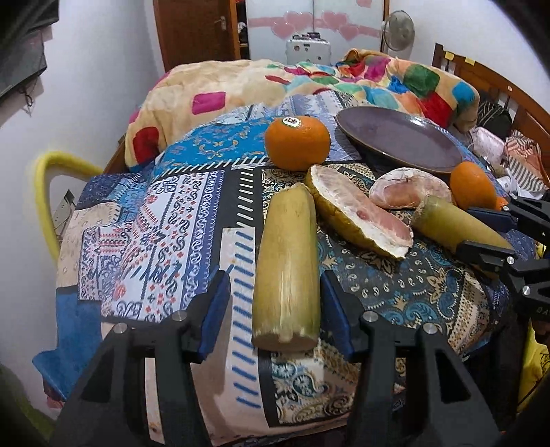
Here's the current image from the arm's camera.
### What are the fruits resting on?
The fruits are resting on a patterned patchwork cloth.

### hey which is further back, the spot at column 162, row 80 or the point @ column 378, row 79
point @ column 378, row 79

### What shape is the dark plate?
The dark plate is round.

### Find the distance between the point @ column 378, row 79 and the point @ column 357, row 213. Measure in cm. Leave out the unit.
90.9

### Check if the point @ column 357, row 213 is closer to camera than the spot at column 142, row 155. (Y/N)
Y.

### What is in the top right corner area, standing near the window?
It is a fan.

